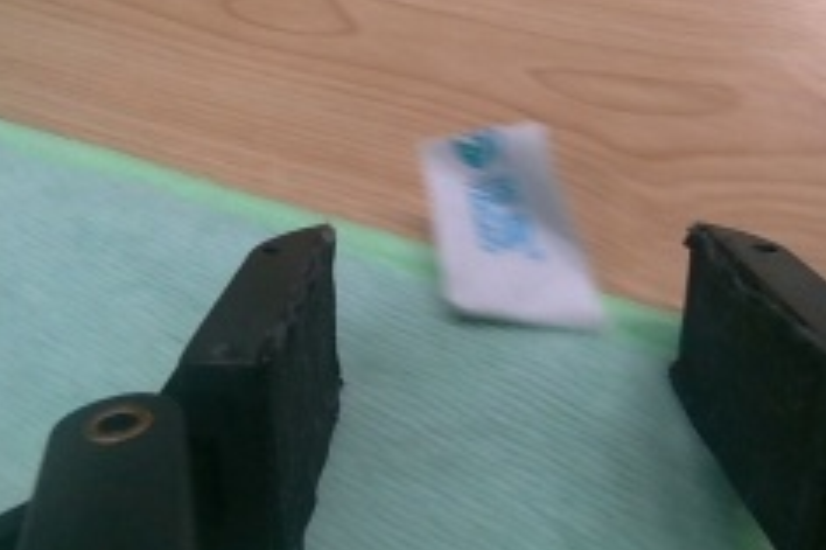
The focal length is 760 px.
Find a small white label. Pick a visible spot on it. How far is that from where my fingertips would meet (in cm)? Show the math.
Where the fingertips would meet: at (507, 285), depth ≈ 11.2 cm
Small white label: at (516, 278), depth ≈ 11.9 cm
Forward = object depth - fingertip depth = 11.9 - 11.2 = 0.7 cm
Right of the fingertips ≈ 0.2 cm
Down from the fingertips ≈ -0.1 cm
Total distance = √(forward² + right² + down²) = √(0.7² + 0.2² + (-0.1)²) = 0.7 cm
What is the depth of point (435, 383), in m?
0.112
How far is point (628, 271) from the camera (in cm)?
11.8
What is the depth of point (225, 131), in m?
0.142
